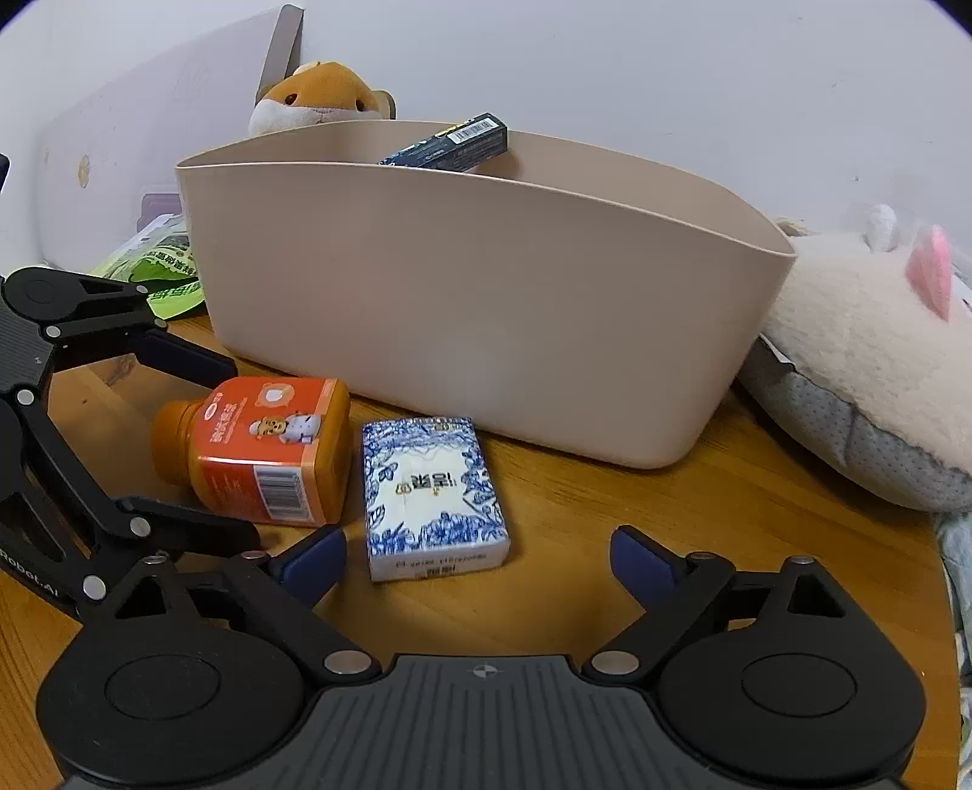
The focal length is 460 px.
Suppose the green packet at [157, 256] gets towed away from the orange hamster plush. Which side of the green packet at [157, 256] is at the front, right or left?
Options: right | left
left
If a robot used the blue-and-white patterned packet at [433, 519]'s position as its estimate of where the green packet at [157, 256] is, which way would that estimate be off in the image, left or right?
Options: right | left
right
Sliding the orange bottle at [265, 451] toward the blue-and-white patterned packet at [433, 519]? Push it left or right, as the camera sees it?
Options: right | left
right
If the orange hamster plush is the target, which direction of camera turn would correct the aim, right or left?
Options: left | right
left
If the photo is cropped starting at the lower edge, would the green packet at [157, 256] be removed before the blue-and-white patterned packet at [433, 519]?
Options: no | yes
no
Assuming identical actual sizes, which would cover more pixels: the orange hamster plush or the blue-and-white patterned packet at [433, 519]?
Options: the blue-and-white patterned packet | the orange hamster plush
the blue-and-white patterned packet
